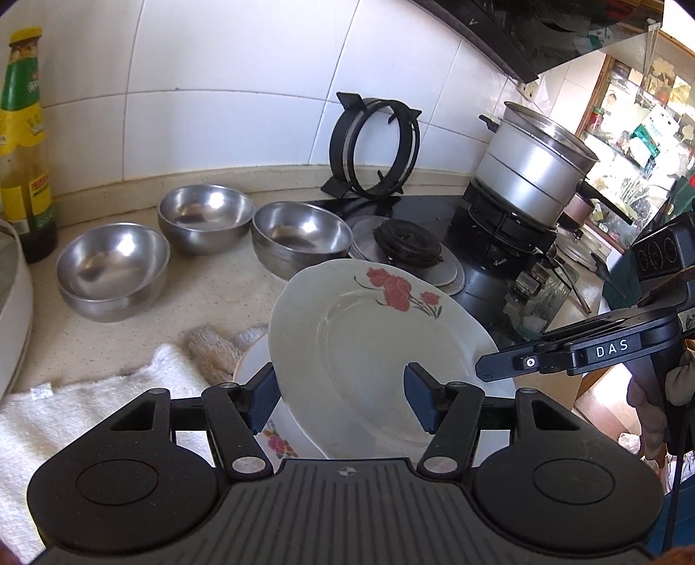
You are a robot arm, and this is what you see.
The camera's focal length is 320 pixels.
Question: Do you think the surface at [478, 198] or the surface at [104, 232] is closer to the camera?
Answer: surface at [104, 232]

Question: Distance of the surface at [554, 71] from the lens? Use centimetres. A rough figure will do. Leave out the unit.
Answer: 93

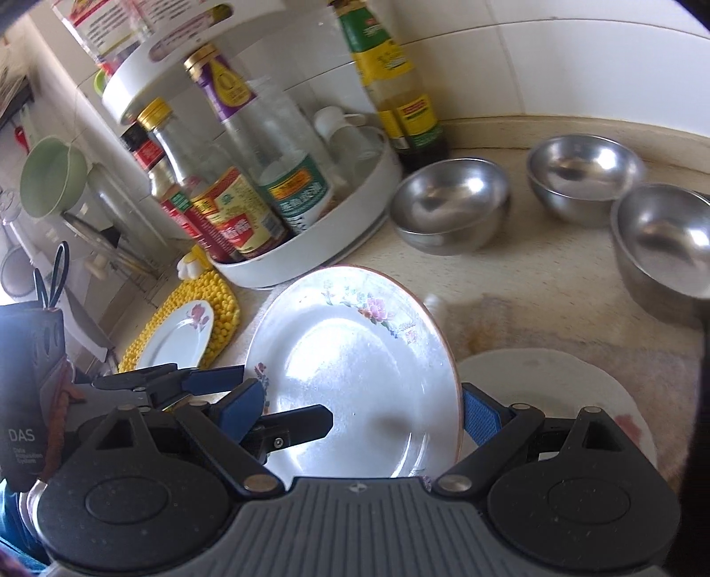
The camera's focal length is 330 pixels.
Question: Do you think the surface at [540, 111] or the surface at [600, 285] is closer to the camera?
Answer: surface at [600, 285]

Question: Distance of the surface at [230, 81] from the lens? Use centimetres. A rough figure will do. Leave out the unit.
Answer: 23

